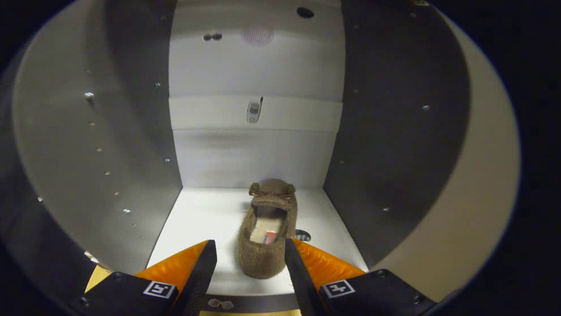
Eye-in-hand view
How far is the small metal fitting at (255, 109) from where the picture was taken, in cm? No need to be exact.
about 33 cm

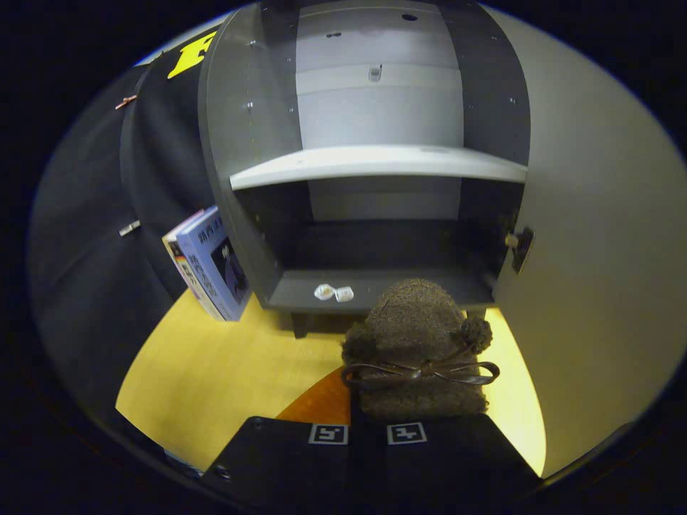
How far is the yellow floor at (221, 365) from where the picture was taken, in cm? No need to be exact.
about 35 cm

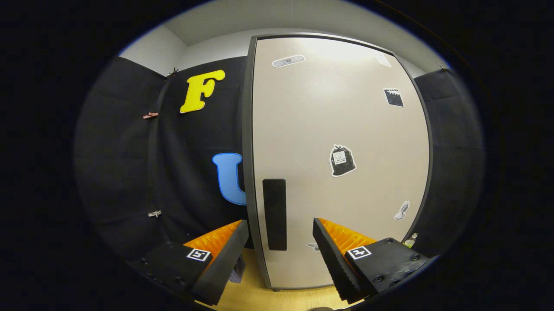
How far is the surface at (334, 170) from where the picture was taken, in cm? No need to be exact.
about 20 cm

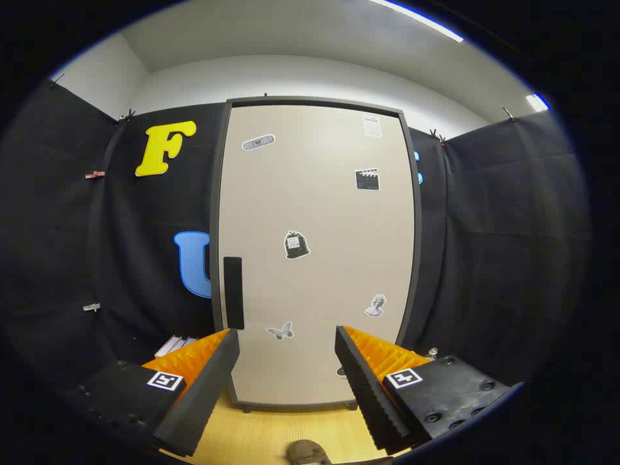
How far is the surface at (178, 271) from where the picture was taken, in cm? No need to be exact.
about 73 cm

